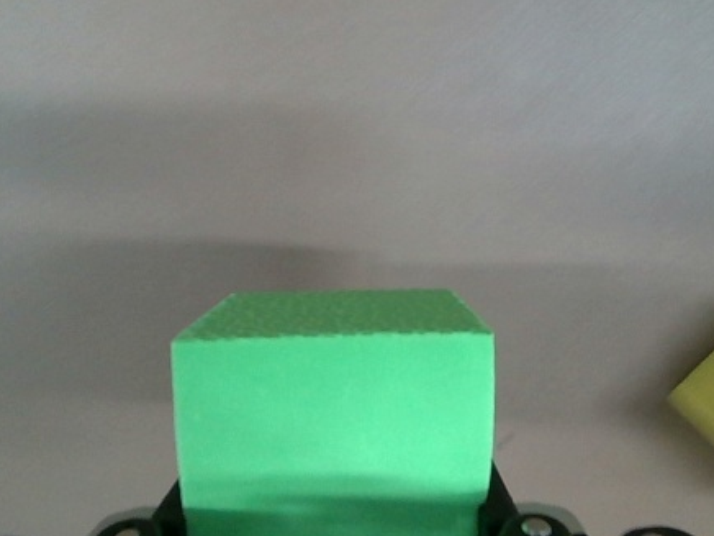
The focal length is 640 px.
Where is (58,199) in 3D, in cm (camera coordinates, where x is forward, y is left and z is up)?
(23.9, 11.1, 2.6)

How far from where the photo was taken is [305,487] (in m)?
0.12

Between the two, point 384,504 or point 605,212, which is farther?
point 605,212

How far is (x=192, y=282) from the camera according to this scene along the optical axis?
24.7cm

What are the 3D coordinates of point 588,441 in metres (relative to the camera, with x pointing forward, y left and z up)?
(0.264, -0.097, -0.072)

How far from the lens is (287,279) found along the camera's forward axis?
0.810 ft

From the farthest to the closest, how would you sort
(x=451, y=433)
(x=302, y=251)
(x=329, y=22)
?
(x=302, y=251), (x=329, y=22), (x=451, y=433)

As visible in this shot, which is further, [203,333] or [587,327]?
[587,327]

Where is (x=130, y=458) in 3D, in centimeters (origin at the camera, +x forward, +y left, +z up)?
(26.2, 9.1, -7.6)

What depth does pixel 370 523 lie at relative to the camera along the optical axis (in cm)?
12.4

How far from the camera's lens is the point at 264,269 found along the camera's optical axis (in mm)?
246

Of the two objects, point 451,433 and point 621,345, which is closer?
point 451,433

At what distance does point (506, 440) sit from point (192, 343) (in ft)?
0.59

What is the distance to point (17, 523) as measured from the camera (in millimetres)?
268

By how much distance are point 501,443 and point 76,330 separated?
0.18 meters

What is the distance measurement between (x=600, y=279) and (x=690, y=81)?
82 millimetres

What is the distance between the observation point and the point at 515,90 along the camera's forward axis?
0.23 m

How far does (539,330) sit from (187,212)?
0.474ft

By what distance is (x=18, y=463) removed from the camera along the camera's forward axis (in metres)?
0.26

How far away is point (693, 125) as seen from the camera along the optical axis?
0.23 m

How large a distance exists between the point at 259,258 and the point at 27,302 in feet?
0.30

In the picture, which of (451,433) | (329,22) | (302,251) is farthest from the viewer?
(302,251)

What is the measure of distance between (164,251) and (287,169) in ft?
0.19
